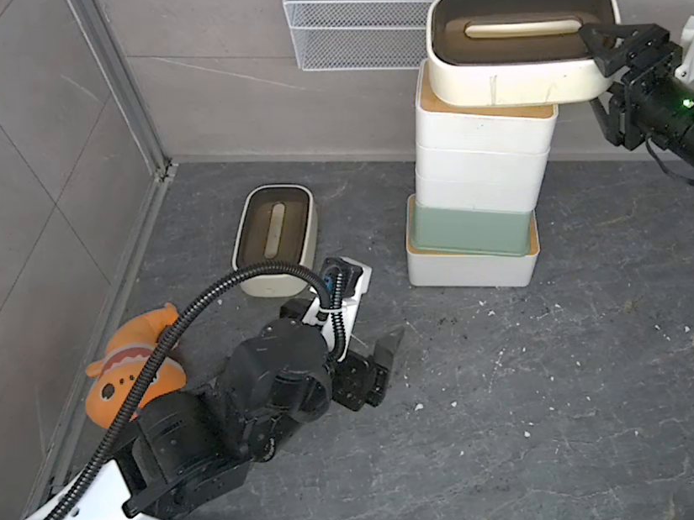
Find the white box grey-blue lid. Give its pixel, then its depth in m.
(444, 178), 0.848 m
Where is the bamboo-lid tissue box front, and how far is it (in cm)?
(508, 180), 84.0 cm
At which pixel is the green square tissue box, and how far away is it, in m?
(504, 232), 0.927 m
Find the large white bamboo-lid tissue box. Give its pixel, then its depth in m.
(426, 266), 0.996 m
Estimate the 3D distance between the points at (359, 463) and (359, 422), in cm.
5.7
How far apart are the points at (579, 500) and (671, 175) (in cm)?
50.4
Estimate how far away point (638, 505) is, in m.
0.828
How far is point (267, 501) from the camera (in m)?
0.825
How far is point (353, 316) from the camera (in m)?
0.574
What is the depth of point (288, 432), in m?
0.513
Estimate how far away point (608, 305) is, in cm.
102.6
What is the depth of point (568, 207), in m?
1.155
